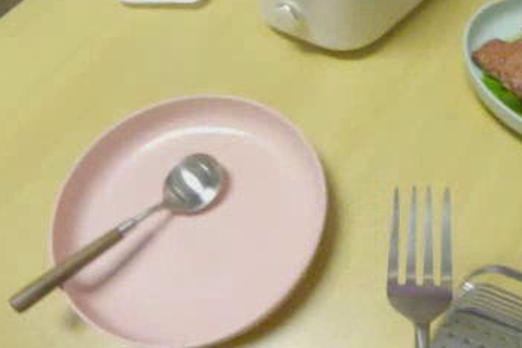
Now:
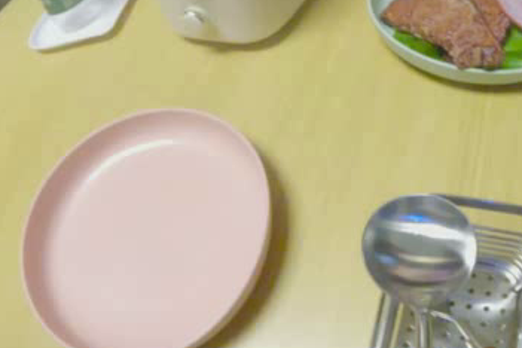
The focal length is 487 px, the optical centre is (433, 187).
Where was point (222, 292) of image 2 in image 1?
[254, 295]
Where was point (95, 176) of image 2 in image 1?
[149, 150]
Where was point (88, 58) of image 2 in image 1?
[170, 23]
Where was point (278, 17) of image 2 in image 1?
[372, 31]
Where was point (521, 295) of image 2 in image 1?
out of view
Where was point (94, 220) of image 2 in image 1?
[136, 195]
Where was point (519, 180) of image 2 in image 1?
out of view
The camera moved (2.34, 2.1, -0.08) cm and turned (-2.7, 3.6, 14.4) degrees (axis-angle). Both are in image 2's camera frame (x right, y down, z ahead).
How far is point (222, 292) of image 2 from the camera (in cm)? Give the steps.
Same point in image 1: (254, 295)
Lens distortion: too large to triangulate
Depth by eye ≈ 29.6 cm
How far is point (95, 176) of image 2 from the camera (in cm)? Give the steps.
Same point in image 1: (149, 150)
Lens distortion: too large to triangulate
Depth by eye ≈ 33.4 cm
